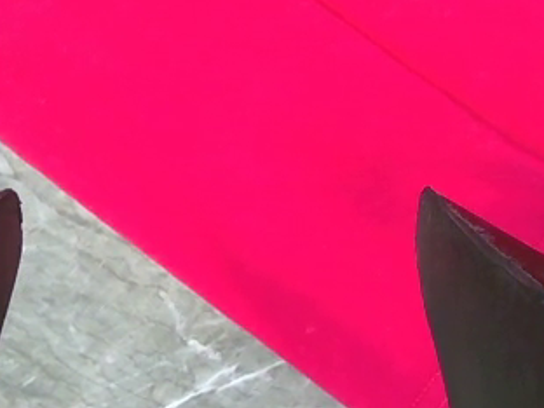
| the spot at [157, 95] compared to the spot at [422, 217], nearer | spot at [422, 217] |
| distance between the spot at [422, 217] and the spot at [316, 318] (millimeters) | 109 |
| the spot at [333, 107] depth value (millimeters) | 233 |
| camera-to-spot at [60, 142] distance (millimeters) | 246 |
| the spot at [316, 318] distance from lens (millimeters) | 249 |
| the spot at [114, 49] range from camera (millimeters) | 236 |
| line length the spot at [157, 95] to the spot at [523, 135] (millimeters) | 124 |
